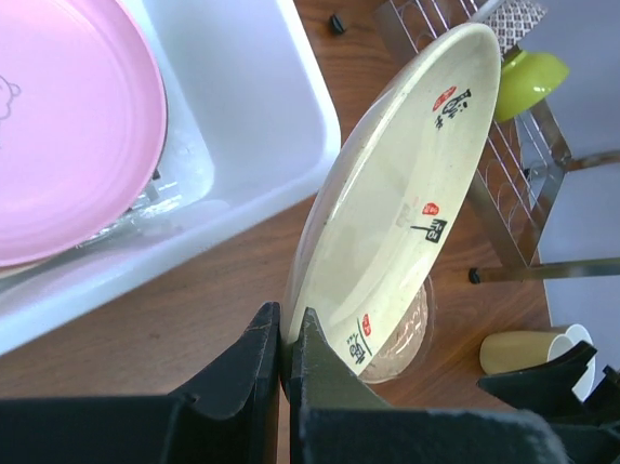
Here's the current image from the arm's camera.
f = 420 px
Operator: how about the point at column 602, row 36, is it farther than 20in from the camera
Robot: Yes.
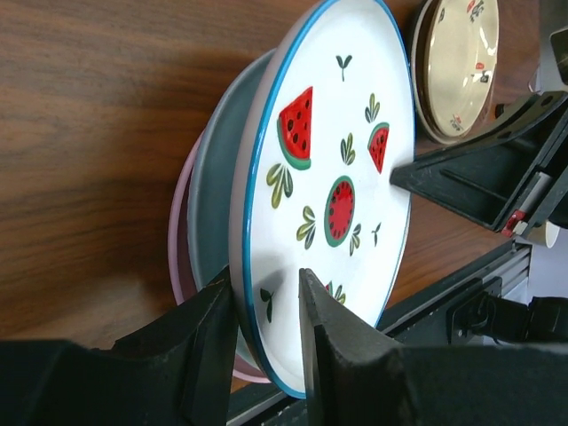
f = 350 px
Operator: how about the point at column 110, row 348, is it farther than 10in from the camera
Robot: No.
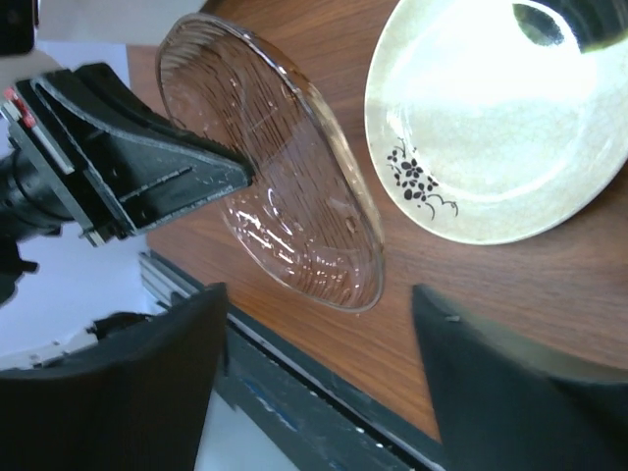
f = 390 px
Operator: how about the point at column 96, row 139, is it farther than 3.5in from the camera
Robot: Yes.
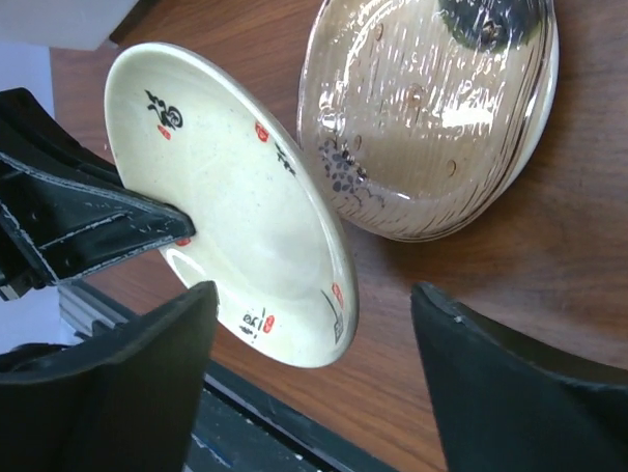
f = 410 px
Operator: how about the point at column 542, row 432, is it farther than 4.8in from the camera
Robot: No.
